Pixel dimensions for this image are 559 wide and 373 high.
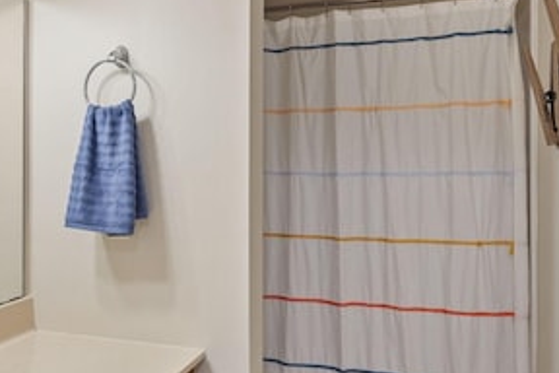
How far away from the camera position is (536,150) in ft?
7.58

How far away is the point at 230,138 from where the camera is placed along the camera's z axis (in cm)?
148

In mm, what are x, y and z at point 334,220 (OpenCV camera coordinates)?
(248, 154, 2637)

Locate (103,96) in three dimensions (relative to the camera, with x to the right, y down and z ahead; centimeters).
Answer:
(-51, -26, 158)

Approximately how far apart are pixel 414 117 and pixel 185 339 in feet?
4.84

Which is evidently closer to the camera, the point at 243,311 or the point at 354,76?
the point at 243,311

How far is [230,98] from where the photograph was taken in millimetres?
1474

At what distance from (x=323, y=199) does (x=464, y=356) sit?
895 millimetres

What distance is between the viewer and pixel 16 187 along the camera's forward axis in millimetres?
1598

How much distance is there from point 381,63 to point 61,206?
1560mm

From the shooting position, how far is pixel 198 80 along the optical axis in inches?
58.9

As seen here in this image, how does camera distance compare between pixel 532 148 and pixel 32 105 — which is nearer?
pixel 32 105

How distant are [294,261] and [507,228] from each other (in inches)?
36.8

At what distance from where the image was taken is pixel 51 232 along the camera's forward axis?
163 centimetres

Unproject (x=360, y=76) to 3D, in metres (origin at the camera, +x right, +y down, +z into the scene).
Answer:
(0.36, -0.50, 2.58)

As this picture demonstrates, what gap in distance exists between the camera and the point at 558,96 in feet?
6.19

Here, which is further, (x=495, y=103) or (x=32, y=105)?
(x=495, y=103)

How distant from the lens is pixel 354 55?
2.58m

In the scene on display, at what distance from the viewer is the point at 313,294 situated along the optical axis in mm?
2660

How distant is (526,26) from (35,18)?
1921 mm

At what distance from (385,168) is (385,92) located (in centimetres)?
34
